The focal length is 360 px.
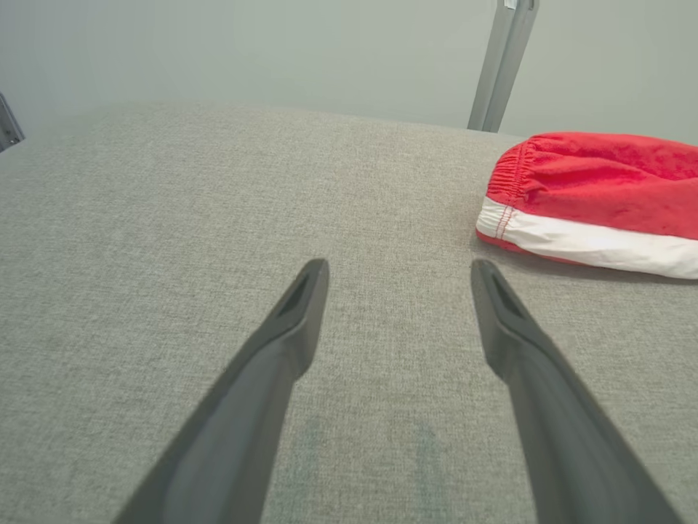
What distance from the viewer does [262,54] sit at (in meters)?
0.649

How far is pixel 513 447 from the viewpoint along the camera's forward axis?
144 millimetres

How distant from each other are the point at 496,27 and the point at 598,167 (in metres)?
0.524

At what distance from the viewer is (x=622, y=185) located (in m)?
0.203

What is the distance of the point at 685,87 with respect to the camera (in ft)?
1.919

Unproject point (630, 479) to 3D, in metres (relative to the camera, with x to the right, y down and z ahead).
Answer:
(0.042, 0.033, 0.048)

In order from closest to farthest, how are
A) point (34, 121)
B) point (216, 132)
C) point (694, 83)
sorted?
point (216, 132)
point (694, 83)
point (34, 121)

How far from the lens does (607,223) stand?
0.647 feet

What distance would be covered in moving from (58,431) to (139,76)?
0.758 meters

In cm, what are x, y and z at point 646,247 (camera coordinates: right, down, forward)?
(18.1, -0.9, 19.4)

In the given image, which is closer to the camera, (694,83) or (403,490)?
(403,490)

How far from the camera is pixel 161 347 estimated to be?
17.6 centimetres

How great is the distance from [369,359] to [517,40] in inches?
26.60

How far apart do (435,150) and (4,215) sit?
0.331 metres

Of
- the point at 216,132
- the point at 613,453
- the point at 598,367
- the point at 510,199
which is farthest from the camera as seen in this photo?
the point at 216,132

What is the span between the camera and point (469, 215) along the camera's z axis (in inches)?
9.86

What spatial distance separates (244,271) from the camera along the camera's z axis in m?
0.208

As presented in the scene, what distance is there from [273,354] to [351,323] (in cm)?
11.1

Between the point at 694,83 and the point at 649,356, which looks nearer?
the point at 649,356

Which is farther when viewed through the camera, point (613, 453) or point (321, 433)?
point (321, 433)

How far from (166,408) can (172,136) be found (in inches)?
10.18

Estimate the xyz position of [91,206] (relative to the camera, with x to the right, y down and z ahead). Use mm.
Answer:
(-171, -38, 250)

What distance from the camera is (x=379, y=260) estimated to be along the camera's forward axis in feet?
0.706
